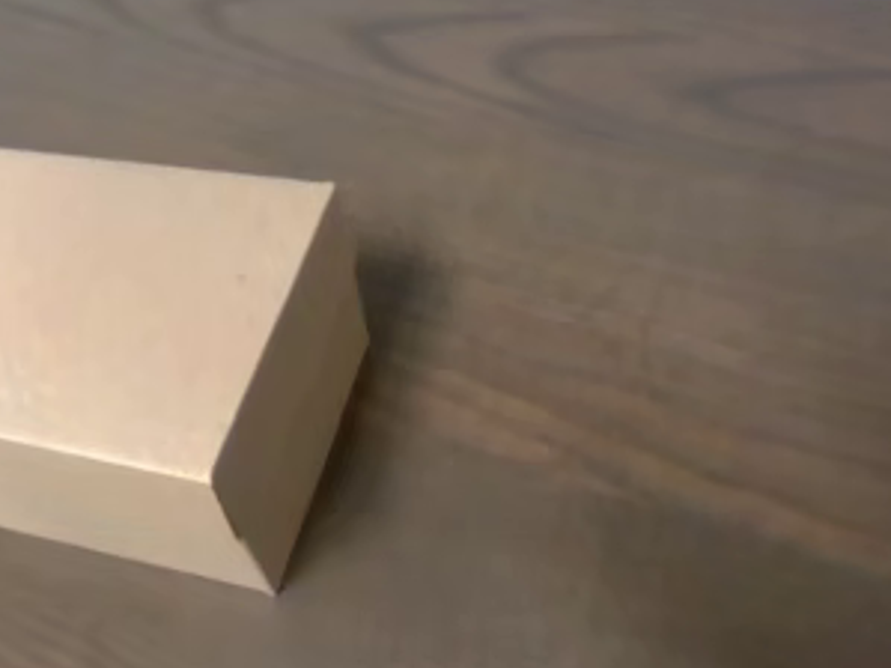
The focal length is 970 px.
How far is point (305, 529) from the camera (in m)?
0.41
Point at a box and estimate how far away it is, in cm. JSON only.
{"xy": [70, 347], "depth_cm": 34.2}
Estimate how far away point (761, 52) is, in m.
0.51
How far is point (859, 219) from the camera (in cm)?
44.3
